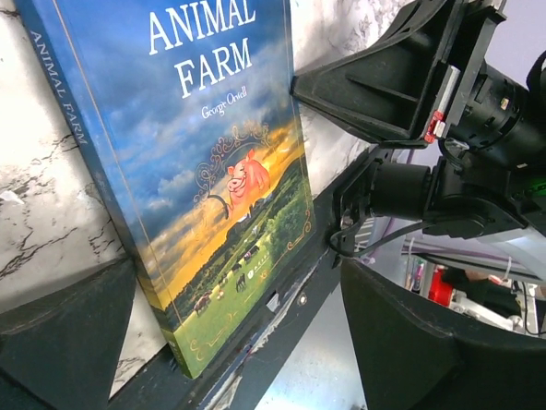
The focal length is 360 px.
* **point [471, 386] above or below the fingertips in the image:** Below.
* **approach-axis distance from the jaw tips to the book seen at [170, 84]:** 5.0cm.
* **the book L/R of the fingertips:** Left.
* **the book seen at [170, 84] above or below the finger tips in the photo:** Above.
